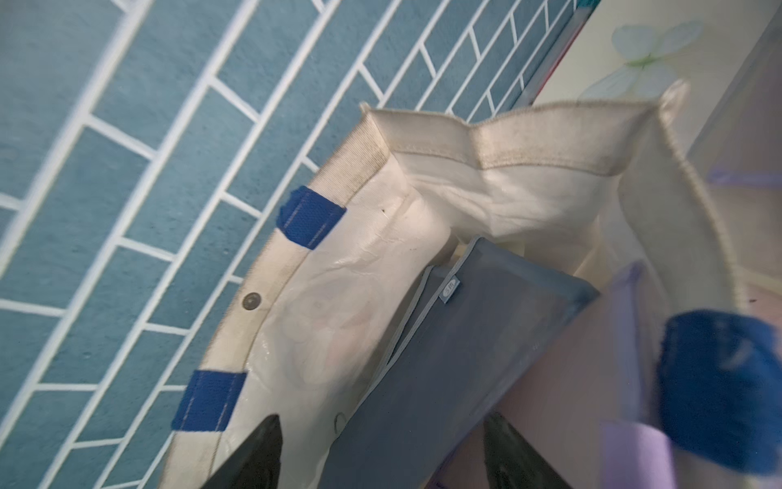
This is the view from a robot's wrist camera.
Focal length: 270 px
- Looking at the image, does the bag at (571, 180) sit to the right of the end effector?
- Yep.
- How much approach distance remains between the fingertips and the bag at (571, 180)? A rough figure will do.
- I'd say 0.07 metres.
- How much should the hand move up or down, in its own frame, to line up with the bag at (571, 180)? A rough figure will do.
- Move the gripper 0.06 metres up.
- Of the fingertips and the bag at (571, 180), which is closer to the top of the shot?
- The bag at (571, 180) is nearer the top of the shot than the fingertips.
